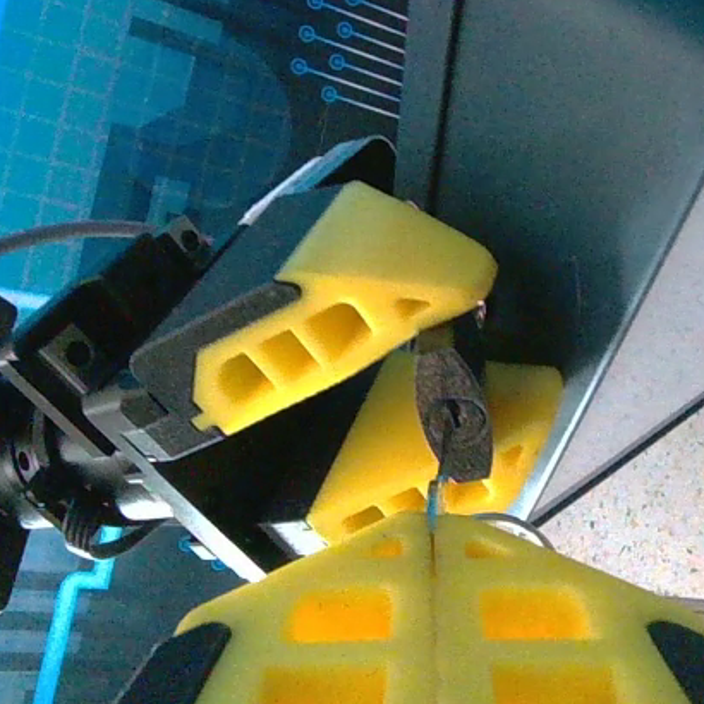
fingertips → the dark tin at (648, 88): 79 mm
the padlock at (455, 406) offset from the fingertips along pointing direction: 36 mm
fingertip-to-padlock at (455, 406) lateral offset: right by 4 mm
